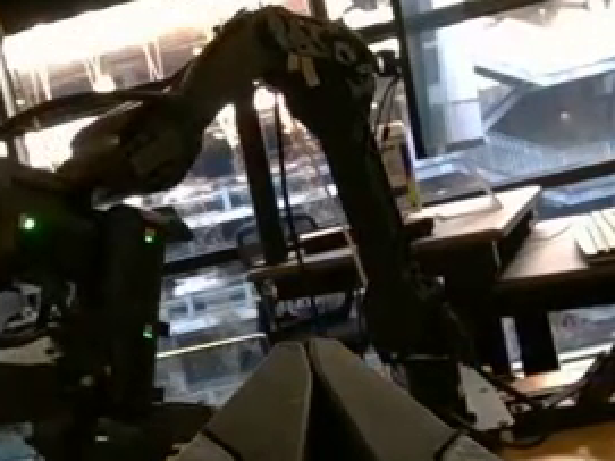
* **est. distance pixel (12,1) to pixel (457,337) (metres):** 3.172
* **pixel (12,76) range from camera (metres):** 3.320
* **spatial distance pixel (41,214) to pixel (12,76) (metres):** 3.224
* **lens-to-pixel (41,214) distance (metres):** 0.423
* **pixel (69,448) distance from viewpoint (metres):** 0.435
